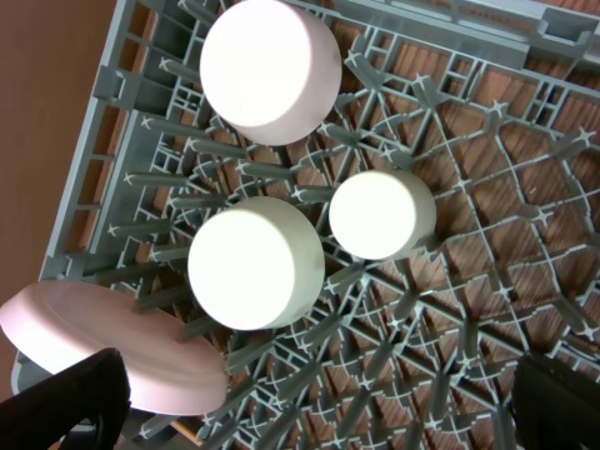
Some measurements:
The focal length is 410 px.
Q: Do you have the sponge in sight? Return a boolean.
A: False
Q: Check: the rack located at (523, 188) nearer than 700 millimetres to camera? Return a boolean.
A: True
